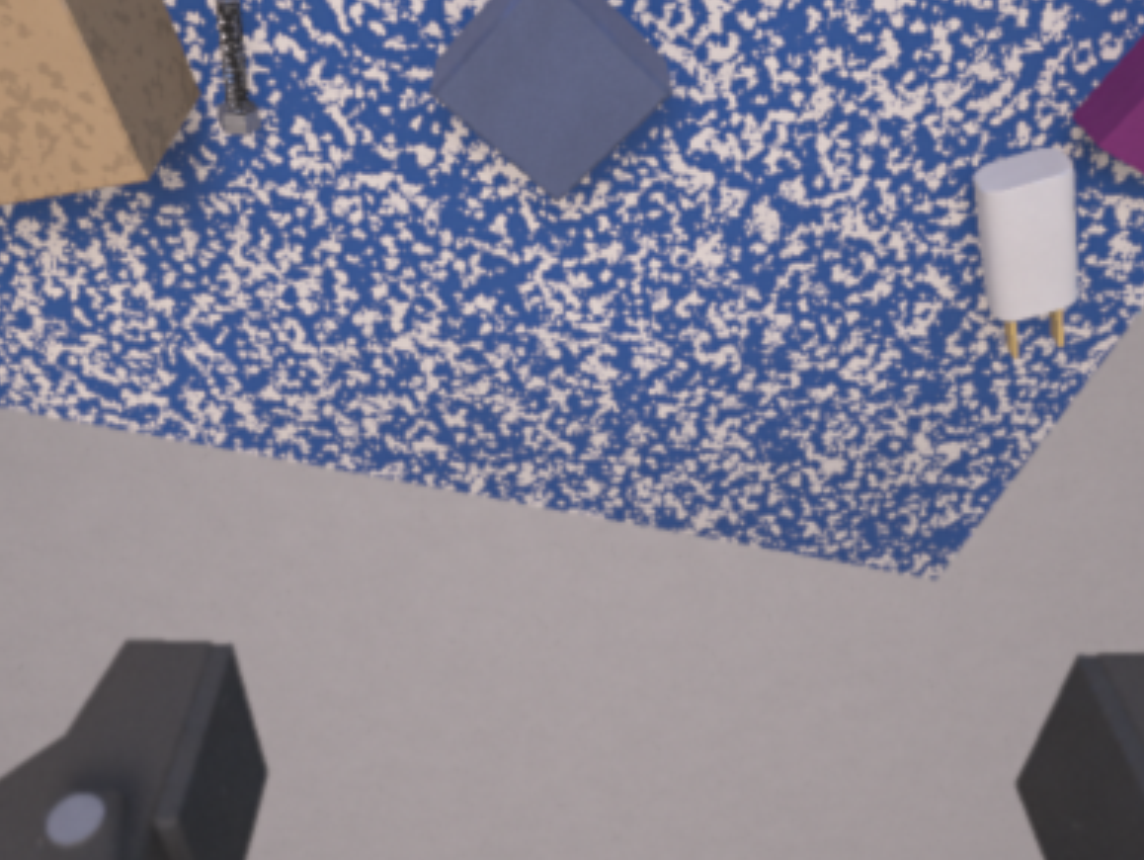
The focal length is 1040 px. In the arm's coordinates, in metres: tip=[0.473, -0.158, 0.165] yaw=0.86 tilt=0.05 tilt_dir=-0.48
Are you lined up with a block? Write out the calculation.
Block: pixel (549, 72)
Spot straight below the gripper: (592, 82)
Gap right in the picture: about -0.010 m
Gap up in the picture: about 0.002 m
Picture right, in the arm's axes = (cos(yaw), sin(yaw)) = (cos(0.86), sin(0.86)) = (0.652, 0.758)
Picture up, in the arm's axes = (-sin(yaw), cos(yaw)) = (-0.758, 0.652)
Move = gap right * picture right + gap up * picture up = -0.010 * (0.652, 0.758) + 0.002 * (-0.758, 0.652) = (-0.008, -0.006) m
Target = tip + move = (0.473, -0.158) + (-0.008, -0.006) = (0.465, -0.164) m
Distance to move = sqrt((-0.008)^2 + (-0.006)^2) = 0.010 m
Lined up (within 0.02 m)? 0.010 < 0.02, so yes
